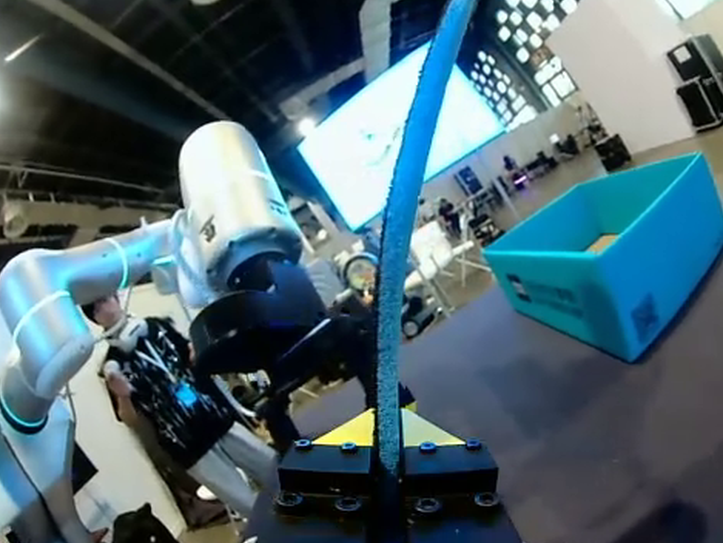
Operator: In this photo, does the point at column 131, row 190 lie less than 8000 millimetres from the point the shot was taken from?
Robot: yes
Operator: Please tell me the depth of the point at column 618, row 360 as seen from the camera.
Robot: about 28.2 centimetres
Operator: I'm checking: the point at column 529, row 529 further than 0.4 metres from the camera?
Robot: no
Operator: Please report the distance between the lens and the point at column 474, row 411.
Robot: about 40.5 centimetres
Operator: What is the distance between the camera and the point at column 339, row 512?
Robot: about 6.0 centimetres
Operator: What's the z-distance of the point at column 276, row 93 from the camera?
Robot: about 520.1 centimetres
